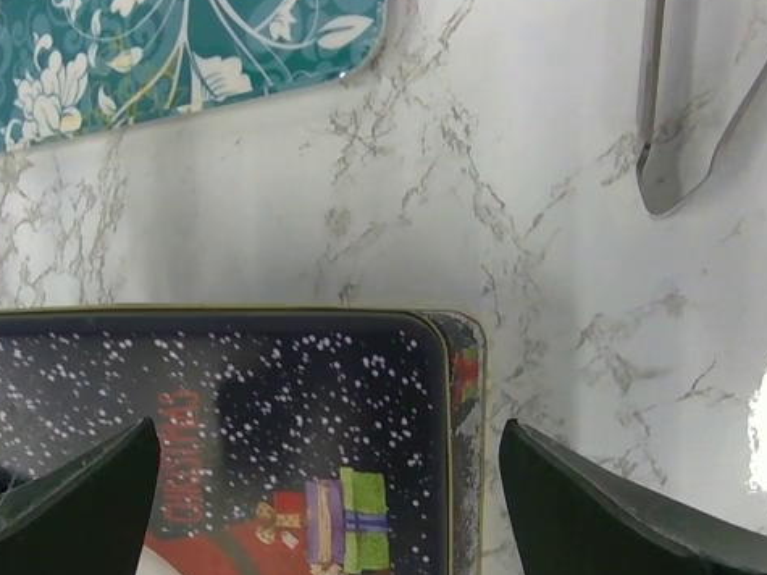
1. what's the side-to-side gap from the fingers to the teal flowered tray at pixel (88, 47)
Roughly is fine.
left 5 inches
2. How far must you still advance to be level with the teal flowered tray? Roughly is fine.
around 10 inches
